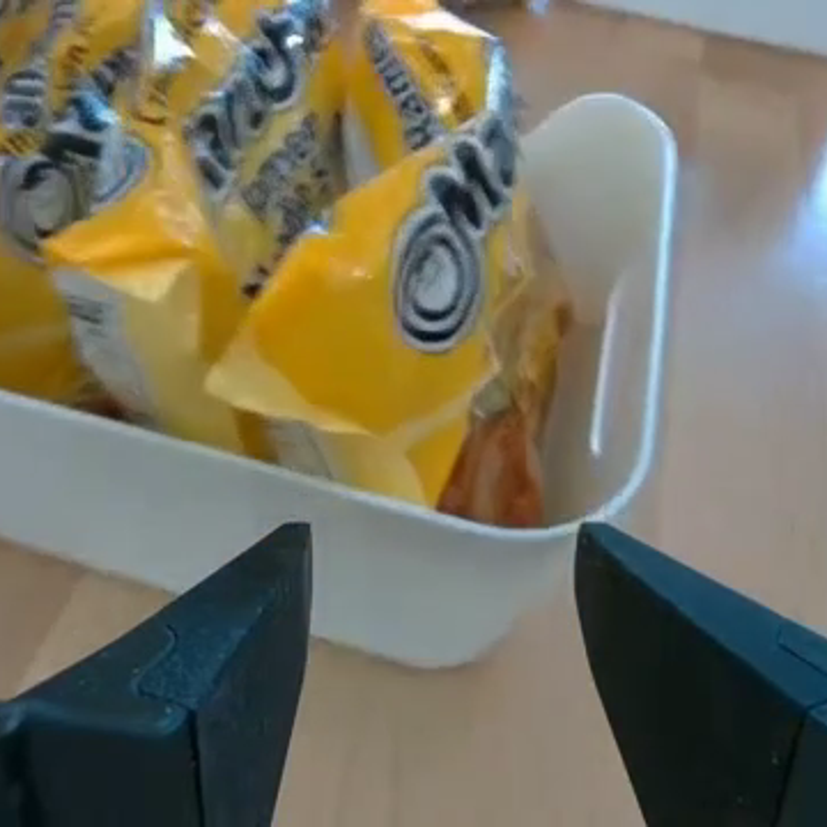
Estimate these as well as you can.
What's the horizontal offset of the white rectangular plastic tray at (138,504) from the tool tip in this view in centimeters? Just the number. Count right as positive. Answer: -5.6
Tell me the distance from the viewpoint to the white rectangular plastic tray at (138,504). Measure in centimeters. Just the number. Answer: 14.5
